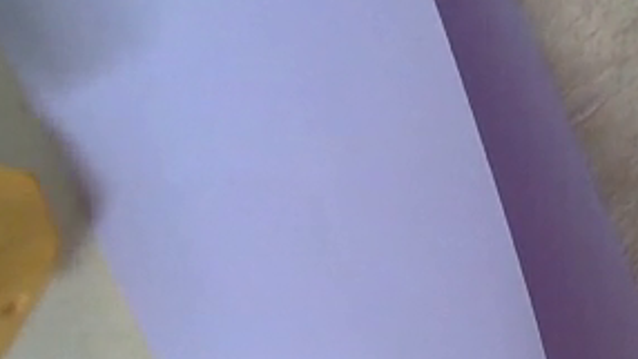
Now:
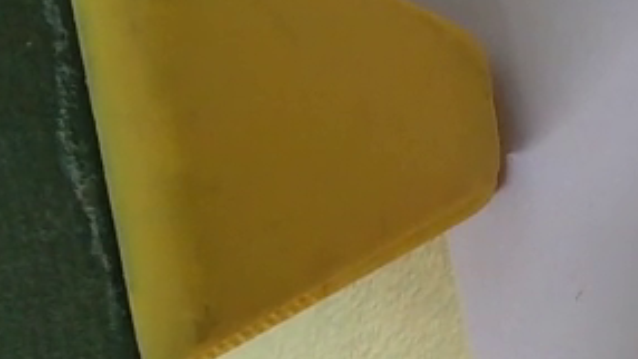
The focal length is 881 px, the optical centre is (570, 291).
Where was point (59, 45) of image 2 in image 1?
out of view
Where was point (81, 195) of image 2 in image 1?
out of view
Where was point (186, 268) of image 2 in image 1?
out of view
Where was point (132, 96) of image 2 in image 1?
out of view
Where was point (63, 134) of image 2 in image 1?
out of view
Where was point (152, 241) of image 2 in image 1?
out of view
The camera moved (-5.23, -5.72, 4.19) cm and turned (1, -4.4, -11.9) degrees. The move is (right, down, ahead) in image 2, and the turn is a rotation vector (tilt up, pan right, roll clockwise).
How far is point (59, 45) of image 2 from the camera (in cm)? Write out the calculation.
Same point in image 1: out of view, so can't triangulate
Depth by eye ~ 5.8 cm
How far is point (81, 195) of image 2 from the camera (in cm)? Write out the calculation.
Same point in image 1: out of view, so can't triangulate
Depth by eye ~ 6.0 cm
